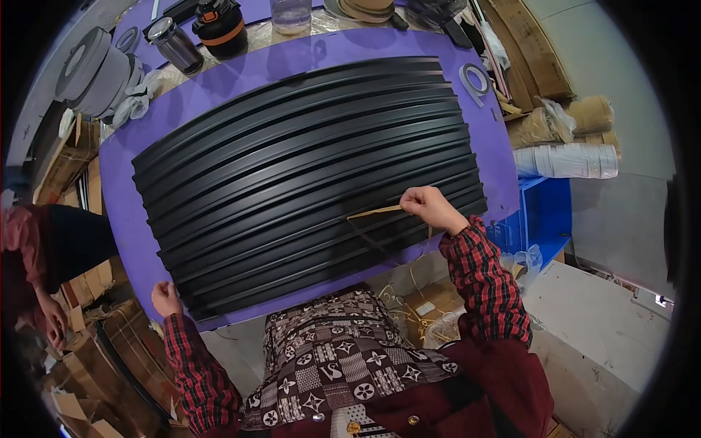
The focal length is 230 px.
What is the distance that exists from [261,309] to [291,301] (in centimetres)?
7.4

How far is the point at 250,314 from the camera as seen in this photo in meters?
0.471

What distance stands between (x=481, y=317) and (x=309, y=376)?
25.6 cm

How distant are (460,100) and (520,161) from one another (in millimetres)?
977

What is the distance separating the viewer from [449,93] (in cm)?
43.7

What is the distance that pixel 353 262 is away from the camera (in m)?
0.474

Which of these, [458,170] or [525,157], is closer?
[458,170]

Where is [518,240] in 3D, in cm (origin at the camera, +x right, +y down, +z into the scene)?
(105.2, 5.8, 100.6)

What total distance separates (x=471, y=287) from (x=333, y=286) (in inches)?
11.43

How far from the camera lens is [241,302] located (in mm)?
452

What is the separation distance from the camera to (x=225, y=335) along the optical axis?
3.895 feet

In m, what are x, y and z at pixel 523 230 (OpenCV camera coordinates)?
(1.033, -0.002, 0.945)

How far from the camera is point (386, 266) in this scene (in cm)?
50.6

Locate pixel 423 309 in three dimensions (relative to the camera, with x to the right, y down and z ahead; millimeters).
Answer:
(470, 437, 1135)

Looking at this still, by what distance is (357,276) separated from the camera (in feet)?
1.650

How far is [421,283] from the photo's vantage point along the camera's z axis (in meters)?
1.309

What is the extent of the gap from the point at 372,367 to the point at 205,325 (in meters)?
0.470

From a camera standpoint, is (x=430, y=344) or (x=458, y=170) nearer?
(x=458, y=170)

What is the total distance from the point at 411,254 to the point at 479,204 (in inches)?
9.08

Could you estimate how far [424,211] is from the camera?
34.8cm
